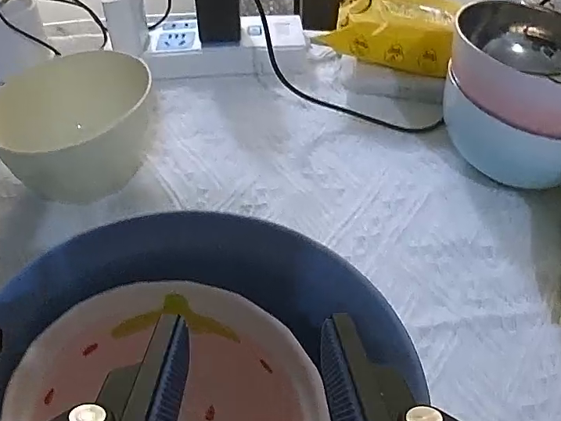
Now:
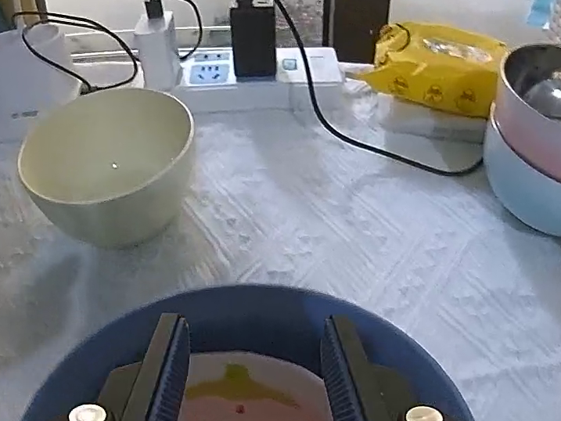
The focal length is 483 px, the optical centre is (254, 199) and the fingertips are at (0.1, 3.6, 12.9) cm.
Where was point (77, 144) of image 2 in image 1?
[43, 104]
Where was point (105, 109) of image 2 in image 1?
[69, 70]
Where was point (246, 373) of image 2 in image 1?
[185, 304]
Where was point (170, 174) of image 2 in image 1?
[127, 125]
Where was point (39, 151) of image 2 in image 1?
[5, 109]
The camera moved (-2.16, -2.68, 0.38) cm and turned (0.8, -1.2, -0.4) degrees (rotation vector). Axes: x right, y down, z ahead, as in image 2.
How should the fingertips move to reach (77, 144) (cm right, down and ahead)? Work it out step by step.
Match in image 1: (43, 104)
Lens distortion: too large to triangulate
Estimated depth ≈ 33.8 cm
Right of the camera ≈ -13.0 cm
Down from the camera ≈ -4.1 cm
Offset = (right, down, depth) − fingertips = (-13.0, -4.1, 33.8) − (0.1, 3.6, 12.9) = (-13.1, -7.7, 20.9) cm
Would the fingertips close on that exact spot? no
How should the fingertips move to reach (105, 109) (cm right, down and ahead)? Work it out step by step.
Match in image 1: (69, 70)
Lens distortion: too large to triangulate
Estimated depth ≈ 34.0 cm
Right of the camera ≈ -11.0 cm
Down from the camera ≈ -6.6 cm
Offset = (right, down, depth) − fingertips = (-11.0, -6.6, 34.0) − (0.1, 3.6, 12.9) = (-11.1, -10.2, 21.1) cm
Would the fingertips close on that exact spot? no
